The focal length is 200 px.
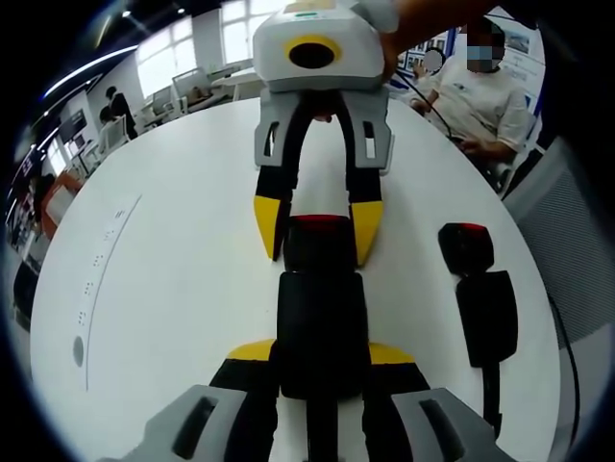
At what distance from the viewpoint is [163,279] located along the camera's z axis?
14.6 cm

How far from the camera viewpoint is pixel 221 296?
14.1 centimetres

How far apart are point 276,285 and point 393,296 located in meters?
0.088

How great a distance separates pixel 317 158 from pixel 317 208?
0.318ft

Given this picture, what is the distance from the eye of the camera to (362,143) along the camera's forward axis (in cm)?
12.6

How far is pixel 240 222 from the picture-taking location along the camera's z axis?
18.3 centimetres

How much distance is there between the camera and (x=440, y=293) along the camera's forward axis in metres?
0.144

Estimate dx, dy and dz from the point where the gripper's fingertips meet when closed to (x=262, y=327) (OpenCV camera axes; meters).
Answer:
(-0.041, -0.005, 0.014)

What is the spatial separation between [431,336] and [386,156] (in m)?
0.133

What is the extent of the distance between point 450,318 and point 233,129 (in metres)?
0.439

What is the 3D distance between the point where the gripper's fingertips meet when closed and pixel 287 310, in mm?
33

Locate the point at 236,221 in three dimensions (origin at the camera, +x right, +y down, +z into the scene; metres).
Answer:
(-0.077, -0.027, 0.184)

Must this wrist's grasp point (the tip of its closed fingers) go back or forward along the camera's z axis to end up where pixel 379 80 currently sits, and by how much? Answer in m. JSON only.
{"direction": "back", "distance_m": 0.020}

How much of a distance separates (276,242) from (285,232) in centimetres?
1.1

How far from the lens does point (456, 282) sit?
149 mm

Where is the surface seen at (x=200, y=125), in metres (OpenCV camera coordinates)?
(-0.286, -0.302, 0.371)

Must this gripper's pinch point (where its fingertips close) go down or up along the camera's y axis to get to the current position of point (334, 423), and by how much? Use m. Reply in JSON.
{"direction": "down", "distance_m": 0.036}

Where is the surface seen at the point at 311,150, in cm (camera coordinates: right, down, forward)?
(-0.8, -13.8, 26.2)

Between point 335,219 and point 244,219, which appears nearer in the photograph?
point 335,219

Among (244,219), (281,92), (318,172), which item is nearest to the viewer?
(281,92)

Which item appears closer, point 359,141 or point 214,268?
point 359,141

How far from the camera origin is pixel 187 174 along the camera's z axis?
0.238 meters

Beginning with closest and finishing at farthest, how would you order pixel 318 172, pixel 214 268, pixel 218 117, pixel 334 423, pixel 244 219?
pixel 334 423 → pixel 214 268 → pixel 244 219 → pixel 318 172 → pixel 218 117

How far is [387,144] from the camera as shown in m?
0.123

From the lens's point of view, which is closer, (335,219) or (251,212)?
(335,219)

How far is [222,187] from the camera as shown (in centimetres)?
21.6
